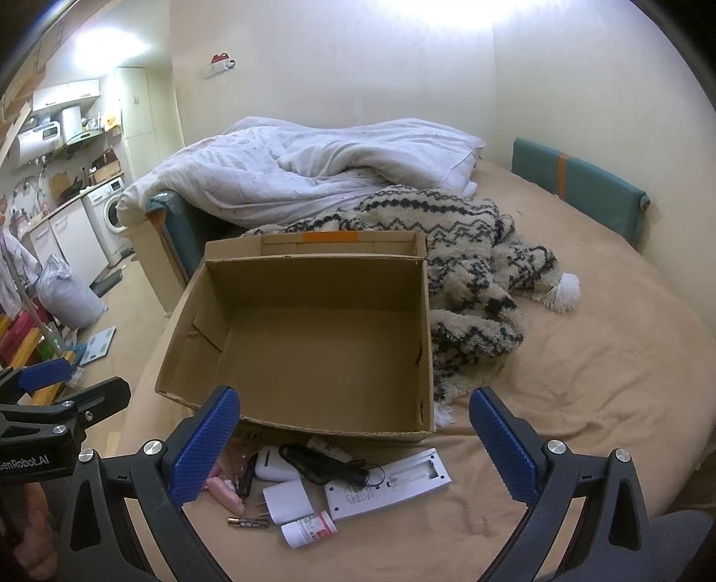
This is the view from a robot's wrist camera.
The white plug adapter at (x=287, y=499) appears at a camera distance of 22 cm.
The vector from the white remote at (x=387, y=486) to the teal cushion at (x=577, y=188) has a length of 131 cm.
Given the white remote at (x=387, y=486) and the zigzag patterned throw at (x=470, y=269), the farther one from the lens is the zigzag patterned throw.
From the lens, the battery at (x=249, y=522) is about 20 cm away.
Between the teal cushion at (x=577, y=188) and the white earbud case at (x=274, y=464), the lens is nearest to the white earbud case.
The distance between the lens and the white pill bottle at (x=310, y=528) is 19 cm.
